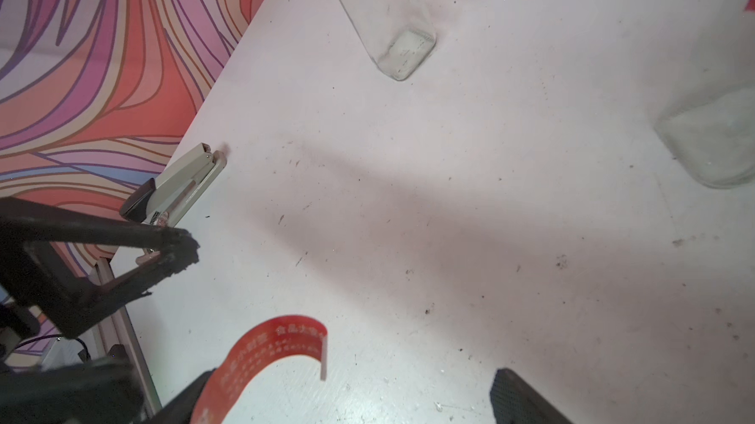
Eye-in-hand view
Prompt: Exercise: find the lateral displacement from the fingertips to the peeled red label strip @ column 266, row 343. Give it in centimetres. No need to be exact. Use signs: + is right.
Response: -4

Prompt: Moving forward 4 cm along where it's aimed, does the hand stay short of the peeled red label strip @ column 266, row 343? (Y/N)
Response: N

